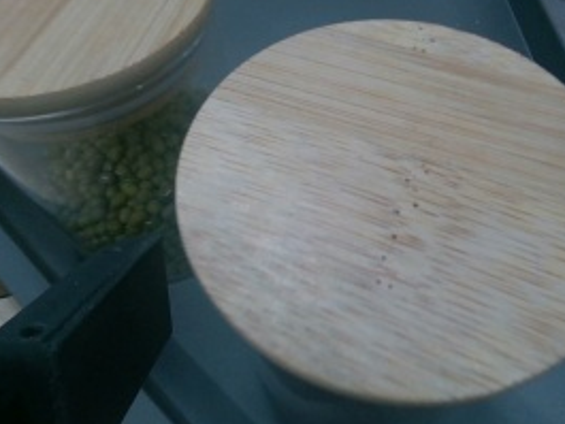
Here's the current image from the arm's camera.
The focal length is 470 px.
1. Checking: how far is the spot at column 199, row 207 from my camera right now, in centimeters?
7.9 centimeters
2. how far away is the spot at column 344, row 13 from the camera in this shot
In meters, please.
0.268 meters
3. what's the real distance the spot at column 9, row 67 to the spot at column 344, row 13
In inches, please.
8.2 inches
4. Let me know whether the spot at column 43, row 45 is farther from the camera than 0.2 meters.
no
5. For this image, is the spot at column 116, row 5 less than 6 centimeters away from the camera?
no
